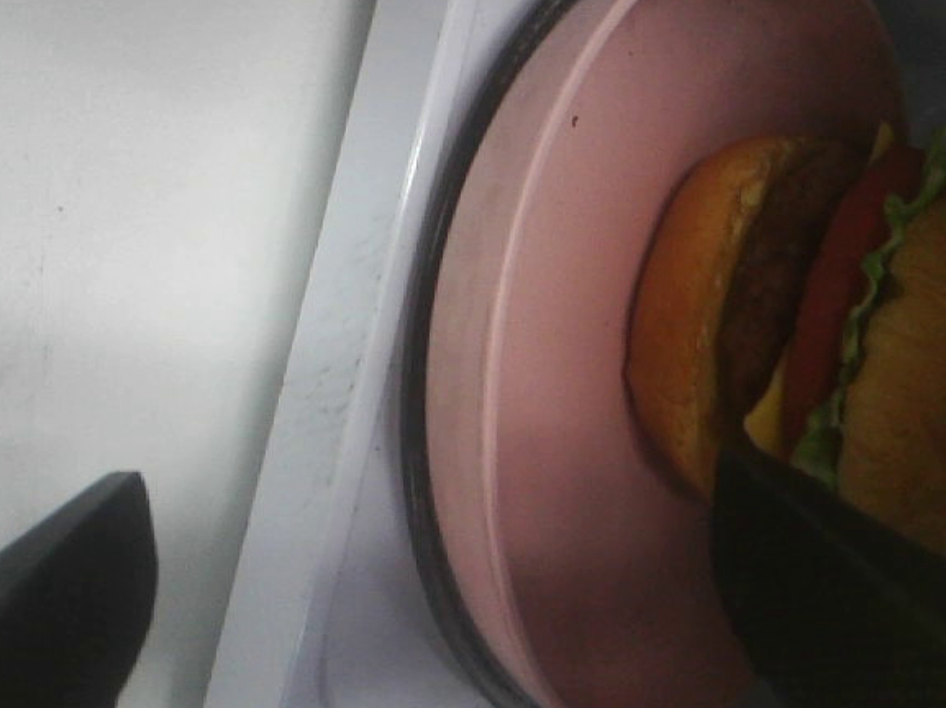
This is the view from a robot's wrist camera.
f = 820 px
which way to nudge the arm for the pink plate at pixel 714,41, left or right right
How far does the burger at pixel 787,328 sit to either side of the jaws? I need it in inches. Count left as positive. -3.3
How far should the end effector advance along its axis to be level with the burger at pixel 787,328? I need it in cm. 6.8
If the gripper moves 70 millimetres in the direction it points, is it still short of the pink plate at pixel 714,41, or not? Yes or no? Yes
